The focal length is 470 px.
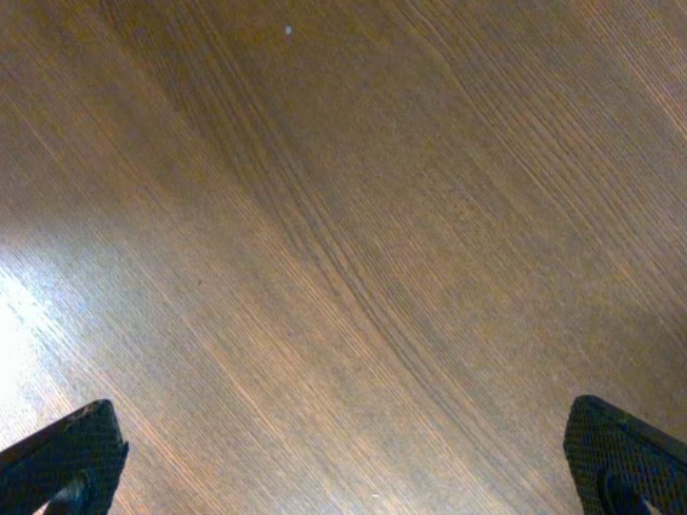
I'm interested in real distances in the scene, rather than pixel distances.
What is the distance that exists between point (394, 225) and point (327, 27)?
0.157 metres

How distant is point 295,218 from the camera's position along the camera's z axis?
13.73 inches

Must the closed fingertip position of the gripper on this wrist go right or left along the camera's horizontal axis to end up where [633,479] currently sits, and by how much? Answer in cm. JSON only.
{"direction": "right", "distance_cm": 4.7}

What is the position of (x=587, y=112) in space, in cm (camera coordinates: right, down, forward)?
(18.1, -10.8, 34.1)

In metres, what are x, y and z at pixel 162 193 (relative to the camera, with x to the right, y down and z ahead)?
(-0.137, -0.048, 0.353)

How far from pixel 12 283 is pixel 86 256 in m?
0.063

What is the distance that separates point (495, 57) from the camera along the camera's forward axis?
1.127 ft

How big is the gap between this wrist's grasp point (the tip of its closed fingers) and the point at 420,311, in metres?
0.256

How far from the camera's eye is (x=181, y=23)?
1.161 ft

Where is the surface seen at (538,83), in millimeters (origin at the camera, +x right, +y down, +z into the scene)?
(146, -129, 342)

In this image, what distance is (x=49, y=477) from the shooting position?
7.3 cm

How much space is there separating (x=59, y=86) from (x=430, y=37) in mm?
285

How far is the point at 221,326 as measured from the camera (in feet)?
1.151

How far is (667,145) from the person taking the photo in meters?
0.338

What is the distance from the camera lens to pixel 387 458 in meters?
0.345

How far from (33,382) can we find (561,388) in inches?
15.77

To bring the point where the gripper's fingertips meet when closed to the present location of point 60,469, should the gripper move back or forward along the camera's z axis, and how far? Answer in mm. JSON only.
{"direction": "back", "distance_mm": 20}

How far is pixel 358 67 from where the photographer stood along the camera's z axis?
348mm

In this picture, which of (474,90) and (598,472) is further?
(474,90)

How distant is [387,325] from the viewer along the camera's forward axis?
1.134ft

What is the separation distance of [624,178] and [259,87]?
280 mm

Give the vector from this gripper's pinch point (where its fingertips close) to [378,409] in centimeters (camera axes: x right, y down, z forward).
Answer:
(2.6, 8.0, 25.1)

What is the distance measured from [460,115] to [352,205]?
10.4cm

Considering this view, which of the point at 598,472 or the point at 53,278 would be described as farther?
the point at 53,278
